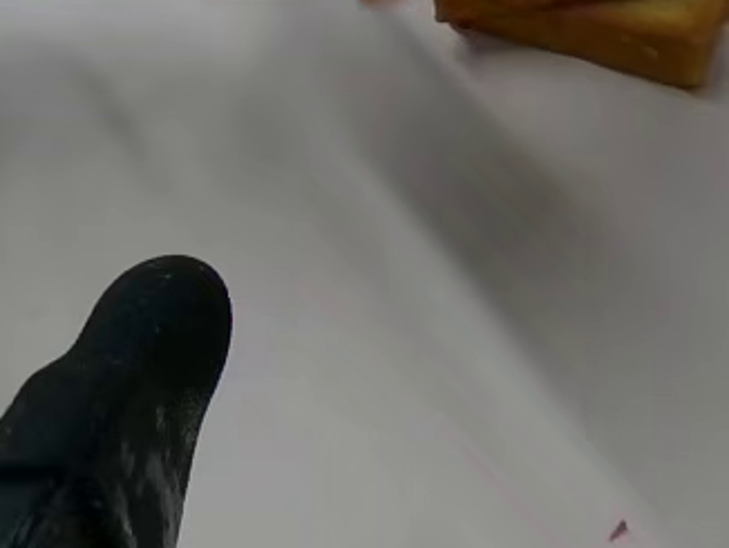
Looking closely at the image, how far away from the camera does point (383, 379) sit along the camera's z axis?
0.264 meters

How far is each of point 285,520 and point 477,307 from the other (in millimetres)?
86

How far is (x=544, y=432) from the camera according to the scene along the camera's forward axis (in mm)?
245

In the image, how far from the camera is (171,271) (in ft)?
0.324

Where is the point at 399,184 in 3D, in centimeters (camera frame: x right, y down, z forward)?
(1.3, -3.2, 31.8)

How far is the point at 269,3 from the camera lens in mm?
403

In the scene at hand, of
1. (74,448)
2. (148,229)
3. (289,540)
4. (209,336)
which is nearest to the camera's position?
(74,448)

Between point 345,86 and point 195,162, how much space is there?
0.067 meters

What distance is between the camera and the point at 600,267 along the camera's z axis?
0.917 feet

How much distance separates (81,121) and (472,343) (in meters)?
0.195

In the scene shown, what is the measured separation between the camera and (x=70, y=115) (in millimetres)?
370

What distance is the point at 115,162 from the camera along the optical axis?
348mm

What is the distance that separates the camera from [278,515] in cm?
24.2

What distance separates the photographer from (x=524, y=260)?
0.285 metres

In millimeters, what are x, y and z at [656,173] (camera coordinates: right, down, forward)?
(103, -35, 304)

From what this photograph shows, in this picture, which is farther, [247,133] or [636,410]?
[247,133]

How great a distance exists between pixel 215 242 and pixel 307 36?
0.118 meters

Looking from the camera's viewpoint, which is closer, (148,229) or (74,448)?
(74,448)

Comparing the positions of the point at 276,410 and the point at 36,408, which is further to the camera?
the point at 276,410

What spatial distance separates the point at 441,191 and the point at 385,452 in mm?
104

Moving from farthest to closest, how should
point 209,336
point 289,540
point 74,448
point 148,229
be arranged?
point 148,229
point 289,540
point 209,336
point 74,448

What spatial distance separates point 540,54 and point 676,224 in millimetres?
104

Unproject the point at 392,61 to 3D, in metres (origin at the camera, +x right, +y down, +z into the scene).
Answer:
(0.012, -0.087, 0.365)
